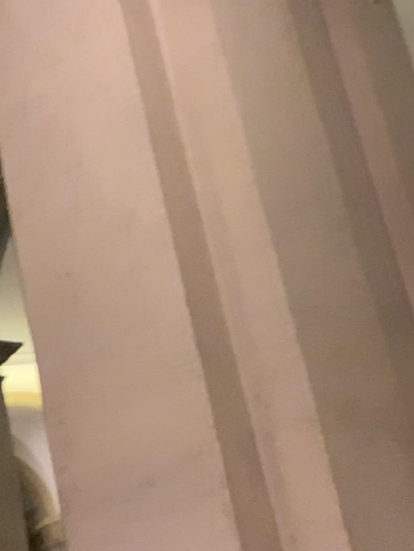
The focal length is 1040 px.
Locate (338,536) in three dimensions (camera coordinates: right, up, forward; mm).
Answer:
(303, -605, 2418)

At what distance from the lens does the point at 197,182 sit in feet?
9.10

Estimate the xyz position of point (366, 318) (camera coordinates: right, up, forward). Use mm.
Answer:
(453, -122, 2950)

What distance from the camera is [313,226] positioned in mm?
2847

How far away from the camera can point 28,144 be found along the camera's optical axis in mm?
2982

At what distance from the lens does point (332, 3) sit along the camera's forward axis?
3880 millimetres

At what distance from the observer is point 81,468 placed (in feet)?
8.74

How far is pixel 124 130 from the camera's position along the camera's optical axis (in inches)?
109

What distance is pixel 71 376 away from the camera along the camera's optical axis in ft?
9.00

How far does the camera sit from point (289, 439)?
253 centimetres

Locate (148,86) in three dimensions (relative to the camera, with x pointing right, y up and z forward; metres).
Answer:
(-0.16, 0.52, 2.82)

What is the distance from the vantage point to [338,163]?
11.2 feet

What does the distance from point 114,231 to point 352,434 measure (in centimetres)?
81
